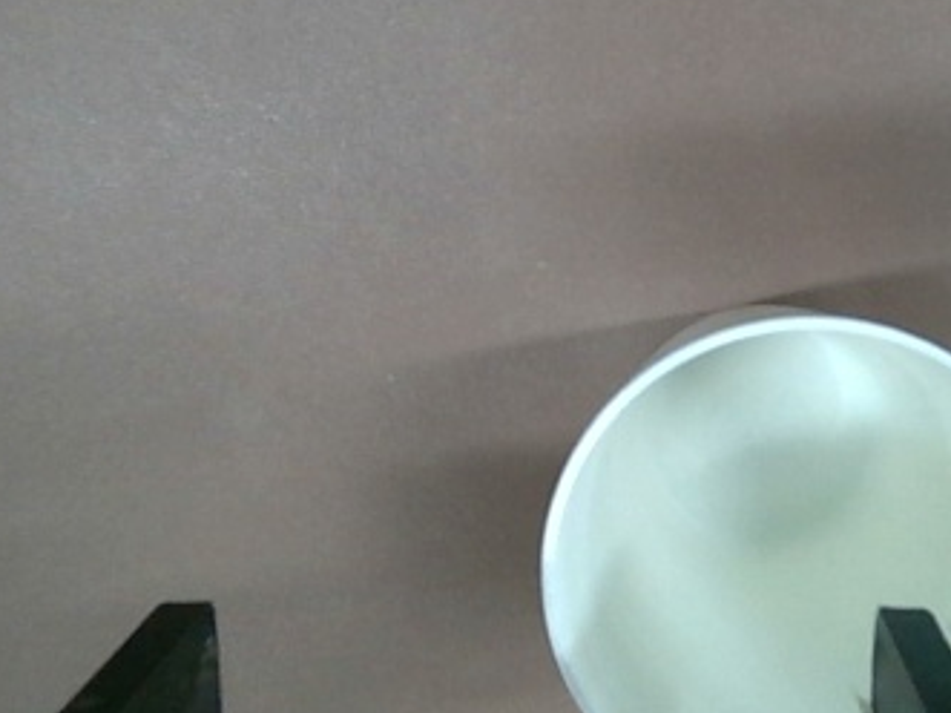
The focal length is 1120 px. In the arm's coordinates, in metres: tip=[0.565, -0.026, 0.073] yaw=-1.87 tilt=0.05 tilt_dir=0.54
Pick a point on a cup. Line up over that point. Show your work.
Cup: at (800, 472)
Spot straight below the gripper: (545, 669)
Error right in the picture ~ 0.047 m
Error up in the picture ~ 0.008 m
Picture right, in the arm's axes = (cos(yaw), sin(yaw)) = (cos(-1.87), sin(-1.87)) = (-0.295, -0.956)
Picture up, in the arm's axes = (-sin(yaw), cos(yaw)) = (0.956, -0.295)
Move = error right * picture right + error up * picture up = 0.047 * (-0.295, -0.956) + 0.008 * (0.956, -0.295) = (-0.006, -0.047) m
New position = tip + move = (0.565, -0.026) + (-0.006, -0.047) = (0.559, -0.073) m
Distance to move = sqrt((-0.006)**2 + (-0.047)**2) = 0.047 m
Lined up before moving (within 0.02 m)? 0.047 >= 0.02, so no
